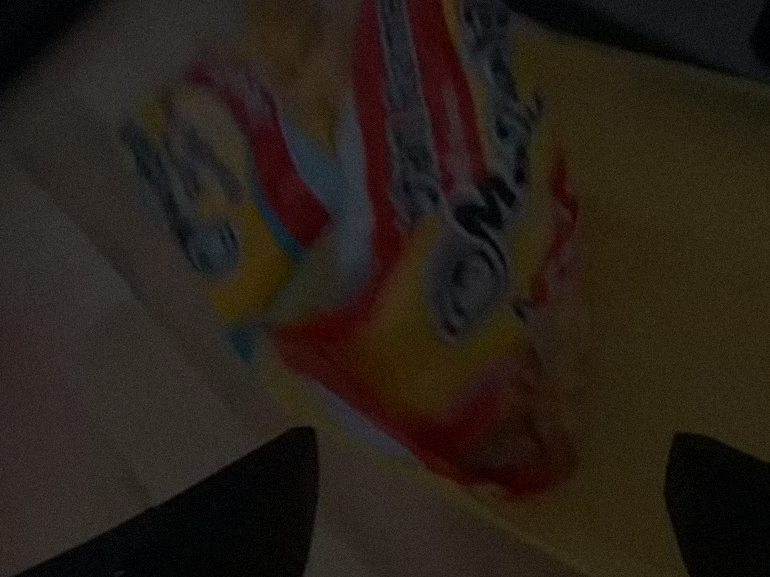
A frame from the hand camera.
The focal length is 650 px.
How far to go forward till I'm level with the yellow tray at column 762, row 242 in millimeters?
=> 116
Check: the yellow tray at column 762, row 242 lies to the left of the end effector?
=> No
